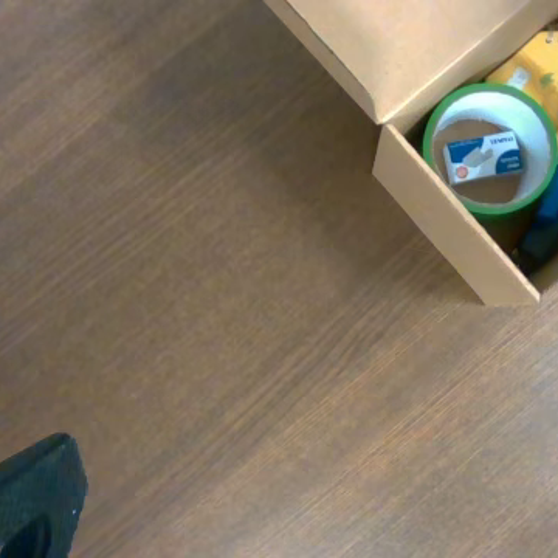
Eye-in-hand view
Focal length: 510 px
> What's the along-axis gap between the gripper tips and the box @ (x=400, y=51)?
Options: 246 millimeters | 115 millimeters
246 millimeters
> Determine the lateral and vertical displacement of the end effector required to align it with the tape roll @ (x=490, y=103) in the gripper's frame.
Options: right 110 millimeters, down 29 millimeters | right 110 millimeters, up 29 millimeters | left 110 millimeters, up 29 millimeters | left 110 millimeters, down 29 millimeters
right 110 millimeters, up 29 millimeters
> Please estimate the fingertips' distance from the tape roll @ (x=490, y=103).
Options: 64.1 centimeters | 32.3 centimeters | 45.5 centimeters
32.3 centimeters
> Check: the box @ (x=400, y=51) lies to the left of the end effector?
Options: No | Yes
No
